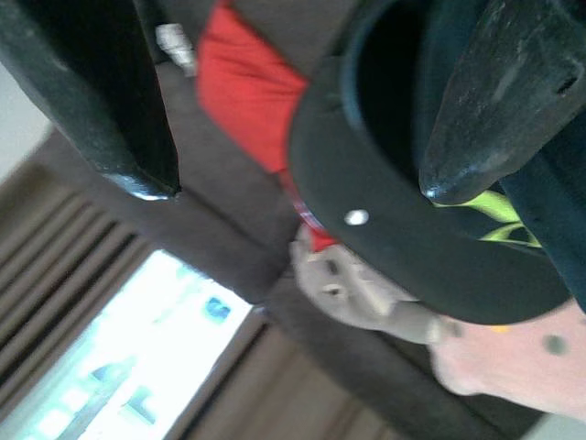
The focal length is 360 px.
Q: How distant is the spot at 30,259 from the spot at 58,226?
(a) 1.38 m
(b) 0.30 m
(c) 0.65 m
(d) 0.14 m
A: d
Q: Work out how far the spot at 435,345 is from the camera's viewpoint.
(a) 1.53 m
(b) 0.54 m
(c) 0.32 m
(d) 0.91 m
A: d
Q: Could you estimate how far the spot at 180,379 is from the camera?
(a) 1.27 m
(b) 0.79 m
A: a
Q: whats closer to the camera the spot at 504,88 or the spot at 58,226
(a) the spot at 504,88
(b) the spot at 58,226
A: a
